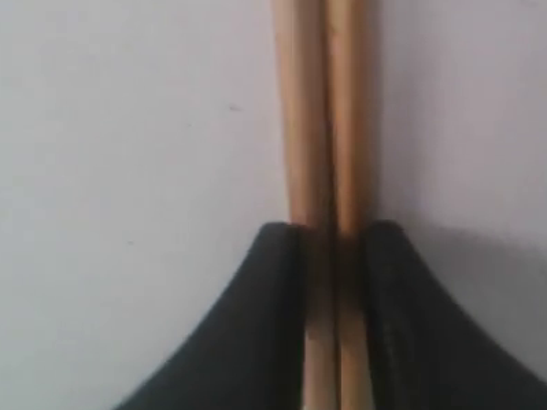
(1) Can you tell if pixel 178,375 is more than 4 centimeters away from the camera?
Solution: yes
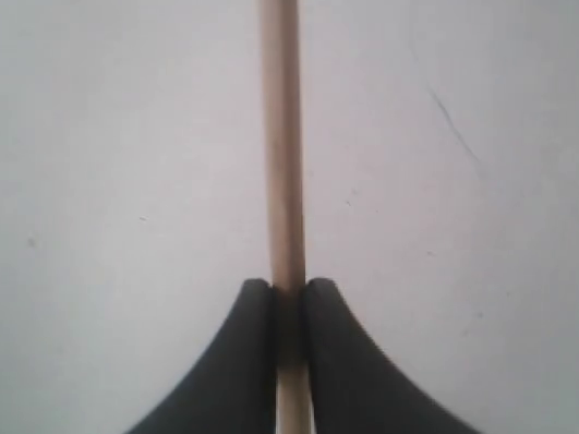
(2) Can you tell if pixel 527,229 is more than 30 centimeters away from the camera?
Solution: no
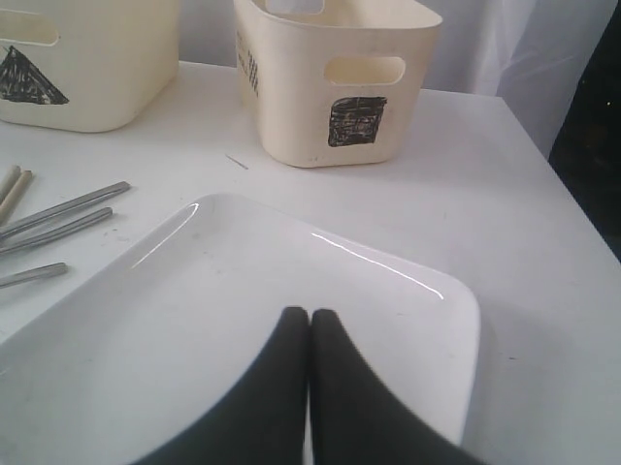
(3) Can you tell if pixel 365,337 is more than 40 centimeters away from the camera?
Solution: no
